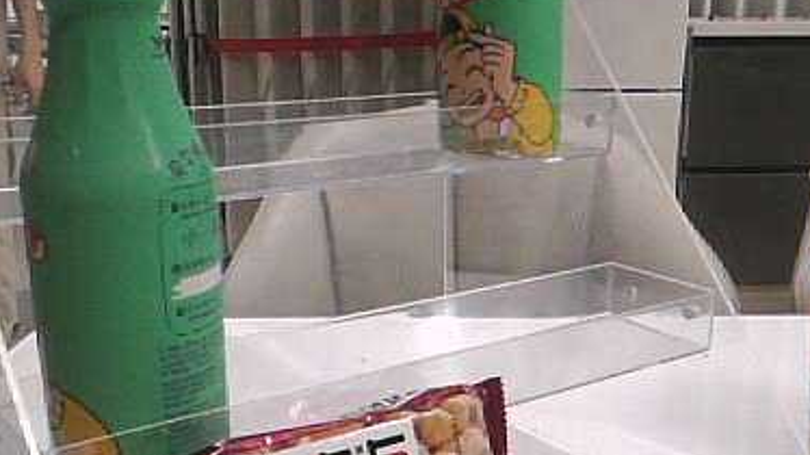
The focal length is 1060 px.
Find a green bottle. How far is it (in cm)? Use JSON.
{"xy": [122, 215], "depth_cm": 35.2}
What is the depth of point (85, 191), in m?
0.348
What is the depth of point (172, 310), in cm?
37.0
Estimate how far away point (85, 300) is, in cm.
36.0
